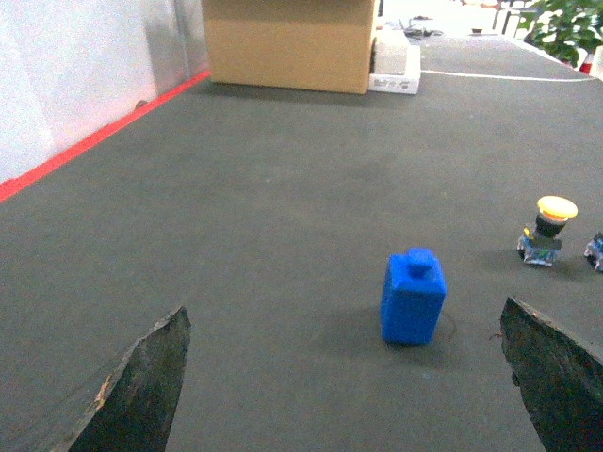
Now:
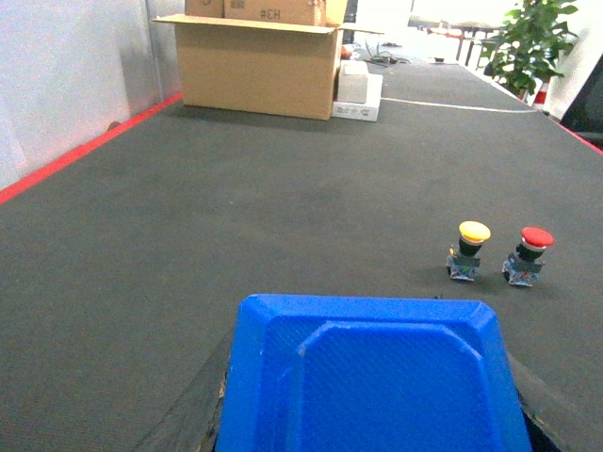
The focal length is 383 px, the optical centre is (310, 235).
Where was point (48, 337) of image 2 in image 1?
[79, 327]
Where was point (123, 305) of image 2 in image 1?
[158, 292]
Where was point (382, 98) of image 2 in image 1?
[422, 70]
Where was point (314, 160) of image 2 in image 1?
[353, 135]
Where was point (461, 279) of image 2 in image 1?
[537, 263]
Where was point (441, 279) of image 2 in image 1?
[514, 263]
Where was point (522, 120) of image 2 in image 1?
[579, 88]
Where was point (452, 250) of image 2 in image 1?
[527, 231]
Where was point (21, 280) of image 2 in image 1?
[49, 264]
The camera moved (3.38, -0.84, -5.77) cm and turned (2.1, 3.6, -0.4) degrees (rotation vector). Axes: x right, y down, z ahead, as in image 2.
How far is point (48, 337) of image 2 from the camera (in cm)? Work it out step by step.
Same point in image 1: (79, 327)
Lens distortion: small
With the camera's turn undone = (79, 327) rotated by (-2.1, -3.6, 0.4) degrees = (42, 344)
Shift in y = 344 - 337 = 7 px, too small to triangulate
Depth ≈ 41.0 cm
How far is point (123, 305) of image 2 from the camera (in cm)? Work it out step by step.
Same point in image 1: (158, 292)
Lens distortion: small
With the camera's turn undone = (158, 292) rotated by (-2.1, -3.6, 0.4) degrees = (128, 307)
Shift in x = 128 - 123 = 5 px, too small to triangulate
Depth ≈ 45.8 cm
